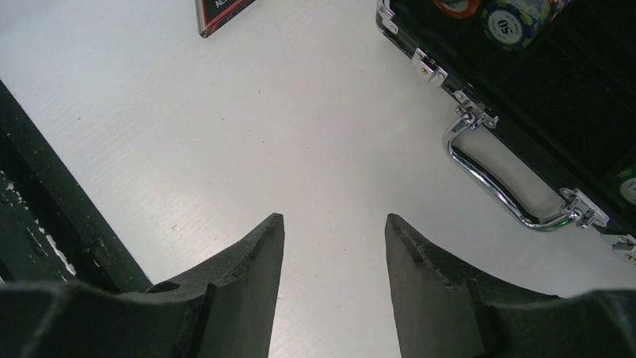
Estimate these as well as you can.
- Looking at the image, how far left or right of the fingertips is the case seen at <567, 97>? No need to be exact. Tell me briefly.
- Around 17 centimeters right.
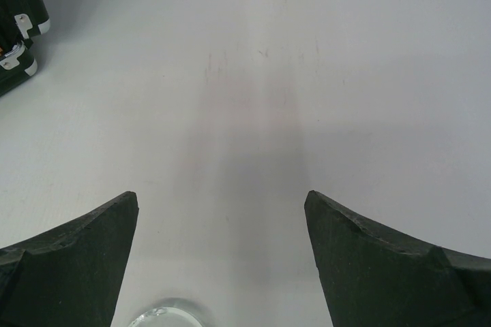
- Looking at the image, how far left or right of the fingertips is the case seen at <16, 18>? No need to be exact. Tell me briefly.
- Around 18 centimeters left.
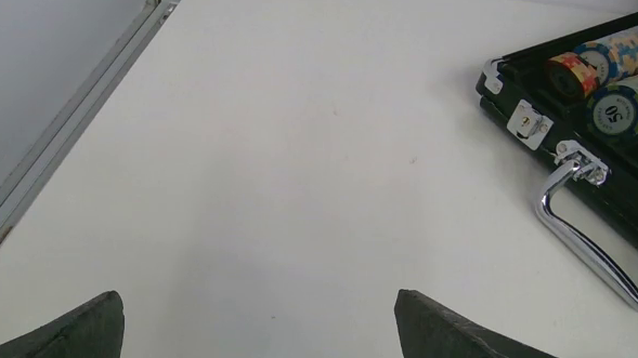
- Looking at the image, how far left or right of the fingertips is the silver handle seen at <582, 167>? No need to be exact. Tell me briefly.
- Around 20 centimeters right.
